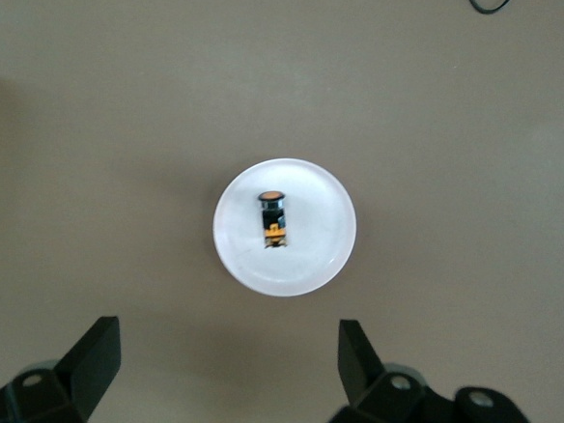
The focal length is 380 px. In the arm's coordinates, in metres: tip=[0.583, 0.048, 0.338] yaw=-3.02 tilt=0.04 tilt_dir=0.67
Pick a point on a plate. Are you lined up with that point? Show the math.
Plate: pixel (236, 250)
Where the gripper would land: (254, 204)
Error right in the picture ≈ -0.025 m
Error up in the picture ≈ -0.063 m
Picture right, in the arm's axes = (cos(yaw), sin(yaw)) = (cos(-3.02), sin(-3.02)) = (-0.993, -0.121)
Picture up, in the arm's axes = (-sin(yaw), cos(yaw)) = (0.121, -0.993)
Move = error right * picture right + error up * picture up = -0.025 * (-0.993, -0.121) + (-0.063) * (0.121, -0.993) = (0.017, 0.066) m
New position = tip + move = (0.583, 0.048) + (0.017, 0.066) = (0.600, 0.114) m
Length of the move = sqrt(0.017^2 + 0.066^2) = 0.068 m
Lined up (within 0.02 m)? 0.068 >= 0.02, so no
